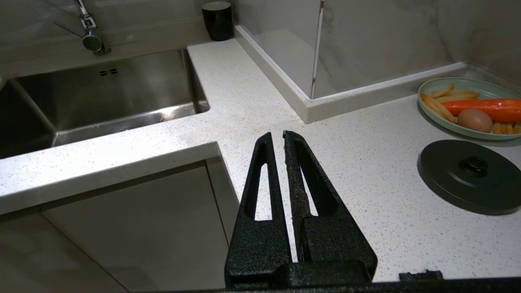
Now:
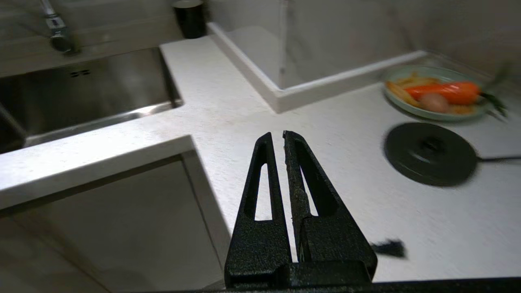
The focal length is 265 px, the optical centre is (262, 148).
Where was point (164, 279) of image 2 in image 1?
[179, 280]
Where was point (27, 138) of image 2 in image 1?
[57, 133]
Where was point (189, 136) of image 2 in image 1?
[215, 142]
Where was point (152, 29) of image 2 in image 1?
[180, 30]
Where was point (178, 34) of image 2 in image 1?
[205, 36]
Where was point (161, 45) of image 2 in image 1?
[188, 47]
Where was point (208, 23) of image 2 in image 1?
[236, 26]
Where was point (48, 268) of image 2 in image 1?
[71, 264]
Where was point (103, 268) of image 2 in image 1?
[122, 266]
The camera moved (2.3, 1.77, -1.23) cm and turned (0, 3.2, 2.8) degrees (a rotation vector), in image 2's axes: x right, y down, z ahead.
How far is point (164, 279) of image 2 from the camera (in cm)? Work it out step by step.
In image 1: (179, 280)
Lens distortion: small
With the camera's turn undone = (179, 280) rotated by (0, -3.2, -2.8) degrees = (169, 287)
Parallax in y = 287 - 279 = 8 px, too small to triangulate
Depth ~ 82.1 cm
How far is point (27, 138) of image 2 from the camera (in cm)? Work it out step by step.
In image 1: (57, 133)
Lens distortion: small
With the camera's turn undone = (57, 133) rotated by (0, -3.2, -2.8) degrees = (32, 143)
Parallax in x = 32 - 27 = 5 px, too small to triangulate
Depth ~ 82.5 cm
